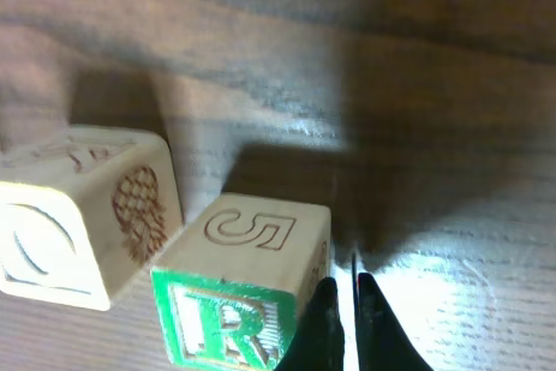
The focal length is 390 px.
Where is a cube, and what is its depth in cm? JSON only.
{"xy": [70, 209], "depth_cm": 7.3}
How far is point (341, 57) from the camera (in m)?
0.08
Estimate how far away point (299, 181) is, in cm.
9.5
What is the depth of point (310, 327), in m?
0.07
